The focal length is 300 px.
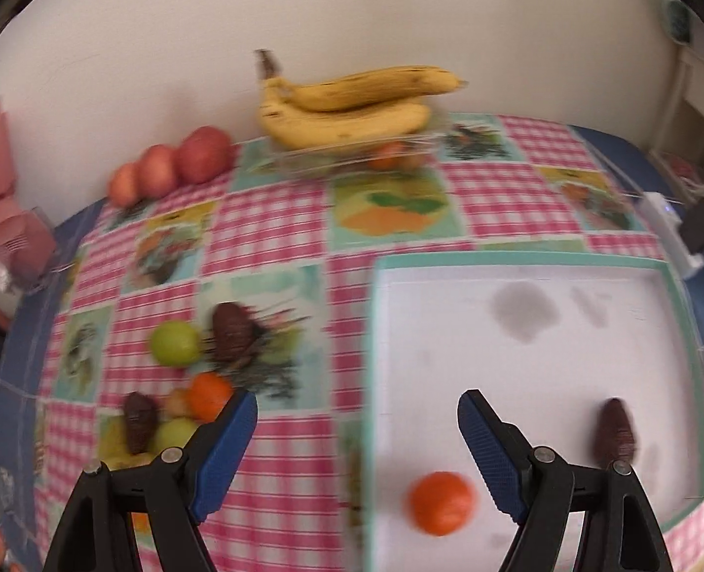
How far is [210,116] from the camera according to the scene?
1.171 ft

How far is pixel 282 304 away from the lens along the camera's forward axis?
0.768ft

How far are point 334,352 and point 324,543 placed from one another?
0.134 meters

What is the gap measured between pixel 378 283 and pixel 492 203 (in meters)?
0.148

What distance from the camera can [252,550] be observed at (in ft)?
0.447

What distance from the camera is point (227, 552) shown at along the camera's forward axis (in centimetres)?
13.5

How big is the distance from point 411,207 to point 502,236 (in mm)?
85

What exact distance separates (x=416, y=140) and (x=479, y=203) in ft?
0.269

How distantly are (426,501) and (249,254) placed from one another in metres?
0.235

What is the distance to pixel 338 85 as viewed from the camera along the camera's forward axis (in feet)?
0.838

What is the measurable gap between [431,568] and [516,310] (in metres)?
0.189

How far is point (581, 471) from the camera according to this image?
0.056m

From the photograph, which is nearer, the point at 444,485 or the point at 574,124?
the point at 444,485

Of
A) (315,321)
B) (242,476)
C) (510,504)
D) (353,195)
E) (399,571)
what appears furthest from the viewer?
(353,195)

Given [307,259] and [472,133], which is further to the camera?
[472,133]

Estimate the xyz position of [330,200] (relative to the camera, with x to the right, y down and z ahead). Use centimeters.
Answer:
(-2.1, -8.4, 28.7)

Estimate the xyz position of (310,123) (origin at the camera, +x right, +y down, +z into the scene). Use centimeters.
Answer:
(-3.8, -15.2, 25.1)

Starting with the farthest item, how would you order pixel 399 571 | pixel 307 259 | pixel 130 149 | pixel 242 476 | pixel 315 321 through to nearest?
pixel 130 149 → pixel 307 259 → pixel 315 321 → pixel 242 476 → pixel 399 571

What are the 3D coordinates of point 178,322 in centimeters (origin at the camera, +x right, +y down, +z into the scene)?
(-13.3, 2.5, 20.4)

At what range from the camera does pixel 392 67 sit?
250 millimetres

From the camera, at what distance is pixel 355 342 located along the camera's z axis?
0.210 meters

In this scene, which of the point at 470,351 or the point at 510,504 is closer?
the point at 510,504

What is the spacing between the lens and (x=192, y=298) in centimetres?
24.9
